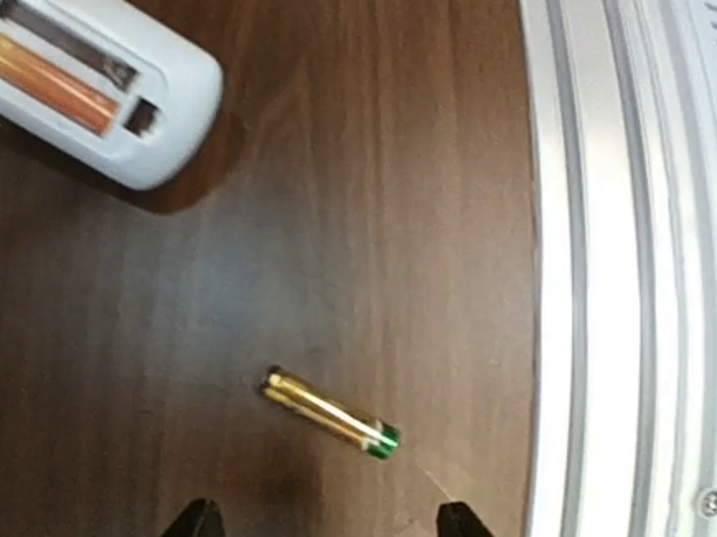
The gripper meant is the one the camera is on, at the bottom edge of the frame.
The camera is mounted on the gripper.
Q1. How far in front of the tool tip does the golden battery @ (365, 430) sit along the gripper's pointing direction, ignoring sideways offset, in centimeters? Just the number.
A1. 5.9

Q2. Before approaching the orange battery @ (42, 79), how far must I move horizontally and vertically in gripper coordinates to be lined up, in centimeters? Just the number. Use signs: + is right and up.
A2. -7.5, 7.2

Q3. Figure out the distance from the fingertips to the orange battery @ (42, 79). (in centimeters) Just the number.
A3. 12.6

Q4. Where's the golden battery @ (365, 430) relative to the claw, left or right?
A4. right

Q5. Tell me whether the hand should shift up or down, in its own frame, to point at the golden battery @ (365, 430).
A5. down

